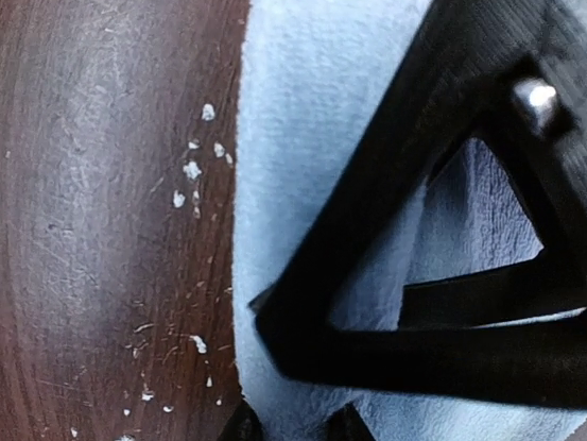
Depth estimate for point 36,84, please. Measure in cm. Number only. 7.4
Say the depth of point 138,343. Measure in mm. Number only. 90
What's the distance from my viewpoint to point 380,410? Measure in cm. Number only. 10.0
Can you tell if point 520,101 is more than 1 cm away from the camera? yes
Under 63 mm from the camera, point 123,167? no
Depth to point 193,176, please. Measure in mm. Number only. 88
